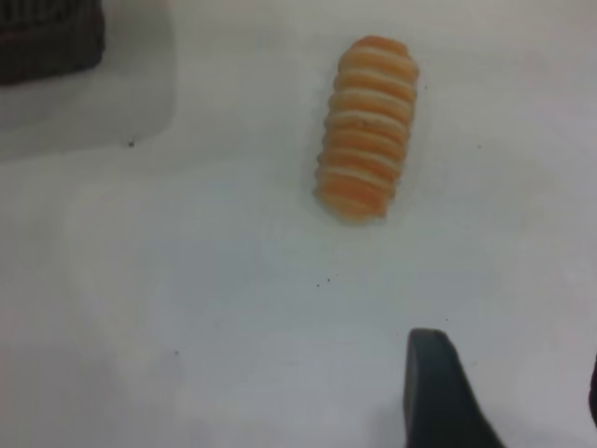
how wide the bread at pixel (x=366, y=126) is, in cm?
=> Approx. 6.3 centimeters.
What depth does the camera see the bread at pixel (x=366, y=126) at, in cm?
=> Approx. 40.8 centimeters.
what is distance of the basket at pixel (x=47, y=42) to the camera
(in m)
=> Approx. 0.454 meters.
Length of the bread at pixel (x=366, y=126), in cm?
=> Approx. 14.5 centimeters.
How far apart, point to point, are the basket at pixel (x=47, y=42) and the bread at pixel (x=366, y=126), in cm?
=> Approx. 26.2 centimeters.
